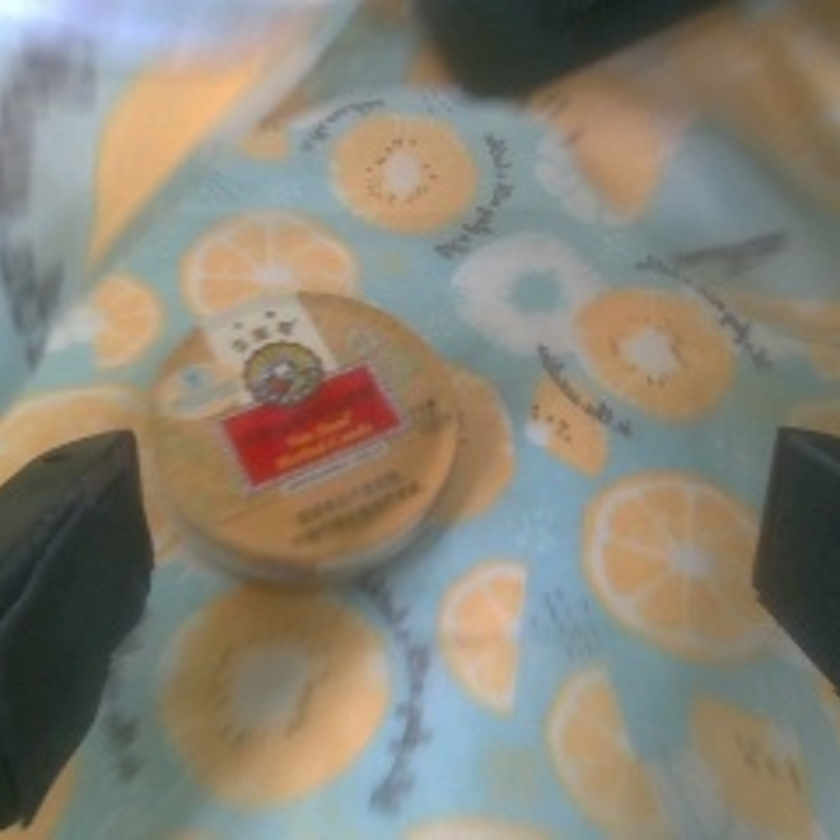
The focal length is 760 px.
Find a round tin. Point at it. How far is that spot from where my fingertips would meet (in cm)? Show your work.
Where the fingertips would meet: pixel (443, 471), depth ≈ 11.4 cm
Round tin: pixel (313, 435), depth ≈ 16.7 cm
Forward = object depth - fingertip depth = 16.7 - 11.4 = 5.3 cm
Right of the fingertips ≈ -2.4 cm
Down from the fingertips ≈ -0.4 cm
Distance = sqrt(forward^2 + right^2 + down^2) = sqrt(5.3^2 + (-2.4)^2 + (-0.4)^2) = 5.8 cm
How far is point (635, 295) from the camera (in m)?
0.224
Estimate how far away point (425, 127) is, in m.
0.258
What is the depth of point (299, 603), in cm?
16.8
